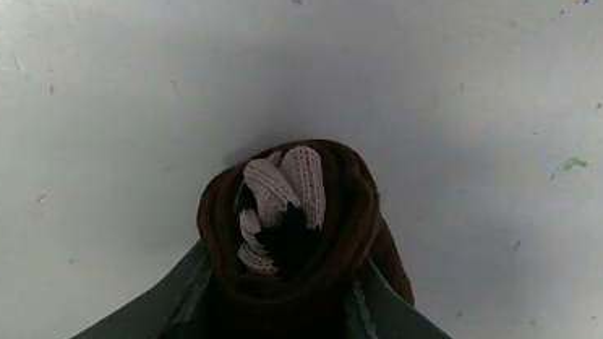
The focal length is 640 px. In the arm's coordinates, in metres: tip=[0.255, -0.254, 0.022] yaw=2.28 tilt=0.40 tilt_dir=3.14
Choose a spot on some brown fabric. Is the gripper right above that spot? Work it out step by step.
Brown fabric: at (277, 328)
Where the gripper would land: (285, 253)
Gap right in the image: about -0.007 m
Gap up in the image: about 0.005 m, ignoring height (the point only appears below the landing spot because of the viewpoint)
Image right, in the arm's axes = (cos(yaw), sin(yaw)) = (cos(2.28), sin(2.28)) = (-0.651, 0.759)
Image up, in the arm's axes = (-sin(yaw), cos(yaw)) = (-0.759, -0.651)
Move = gap right * image right + gap up * image up = -0.007 * (-0.651, 0.759) + 0.005 * (-0.759, -0.651) = (0.001, -0.009) m
Goal = tip + move = (0.255, -0.254) + (0.001, -0.009) = (0.256, -0.263) m
Length of the move = sqrt(0.001^2 + (-0.009)^2) = 0.009 m
Lined up (within 0.02 m)? 0.009 < 0.02, so yes
